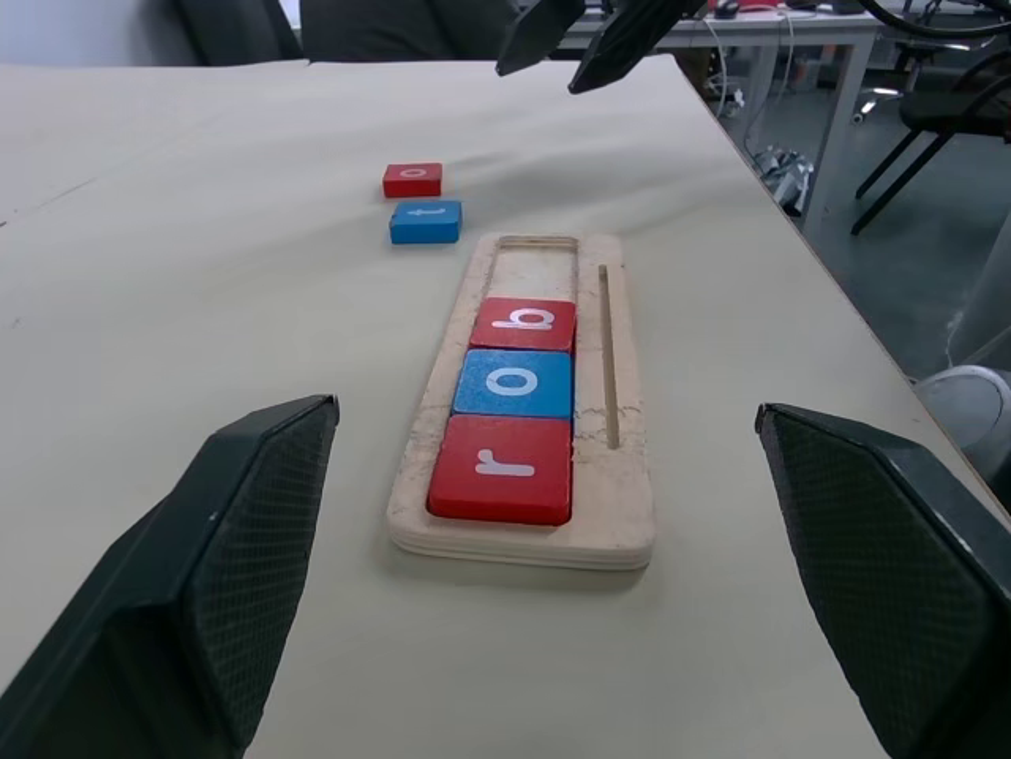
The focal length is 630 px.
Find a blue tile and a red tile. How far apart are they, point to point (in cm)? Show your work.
Blue tile: at (503, 383), depth ≈ 15.9 cm
Red tile: at (503, 470), depth ≈ 13.3 cm
Difference in the image plane ≈ 1.9 cm
Depth difference = 15.9 - 13.3 = 2.6 cm
Straight-line distance = √(difference in the image plane² + depth difference²) = √(1.9² + 2.6²) = 3.2 cm
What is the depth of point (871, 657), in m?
0.072
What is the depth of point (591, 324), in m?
0.191
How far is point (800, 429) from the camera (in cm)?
9.0
